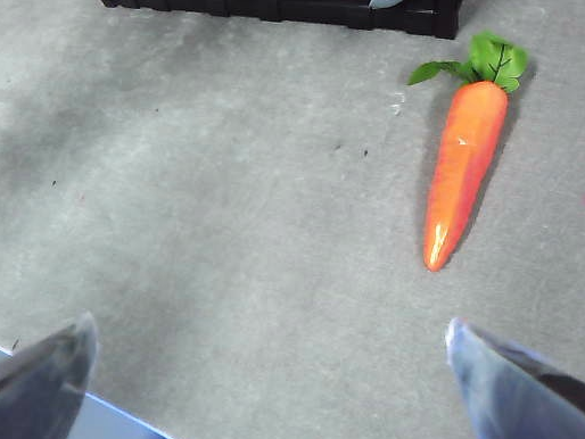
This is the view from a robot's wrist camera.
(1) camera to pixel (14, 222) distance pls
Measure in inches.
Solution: 19.0 inches
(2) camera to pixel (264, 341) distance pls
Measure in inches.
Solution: 14.5 inches
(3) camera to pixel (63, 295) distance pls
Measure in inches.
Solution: 16.9 inches
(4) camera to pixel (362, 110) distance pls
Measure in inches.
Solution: 17.2 inches
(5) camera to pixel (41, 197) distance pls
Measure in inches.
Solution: 19.2 inches
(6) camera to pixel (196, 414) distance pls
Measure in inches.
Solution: 14.0 inches
